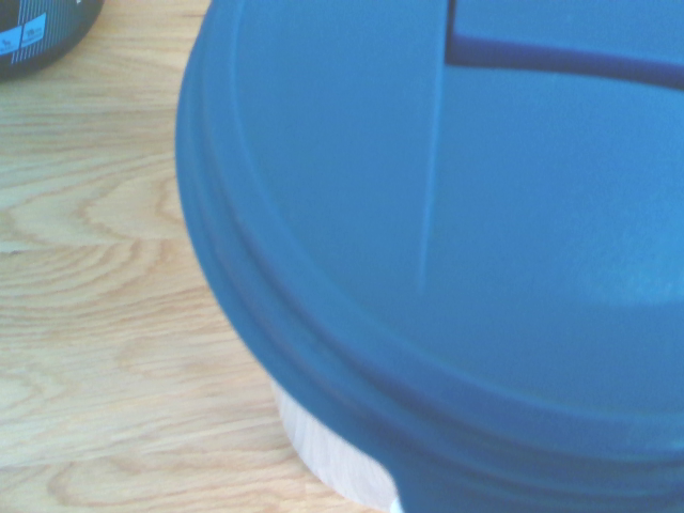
Distance of the point at (61, 255) relative to the point at (10, 189)?
A: 13.2 cm
B: 7.9 cm
C: 4.7 cm
D: 2.8 cm
C
how far apart the point at (218, 413) and the point at (120, 70)
A: 45.4 cm
B: 30.2 cm
C: 13.4 cm
D: 20.1 cm
D
In terms of depth, which comes first from the camera: the point at (130, 24) or the point at (47, 363)?
A: the point at (47, 363)
B: the point at (130, 24)
A
